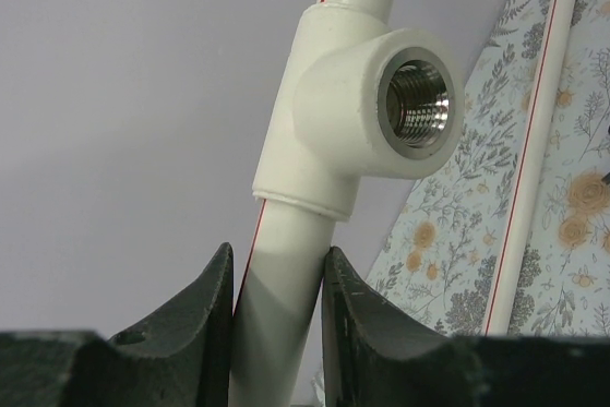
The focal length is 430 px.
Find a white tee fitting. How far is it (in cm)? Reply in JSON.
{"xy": [370, 105], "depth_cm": 10.3}
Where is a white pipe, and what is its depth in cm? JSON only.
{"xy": [554, 45], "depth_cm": 49.1}
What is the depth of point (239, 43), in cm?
50.0
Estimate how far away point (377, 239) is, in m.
0.674
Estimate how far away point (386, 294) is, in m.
0.640
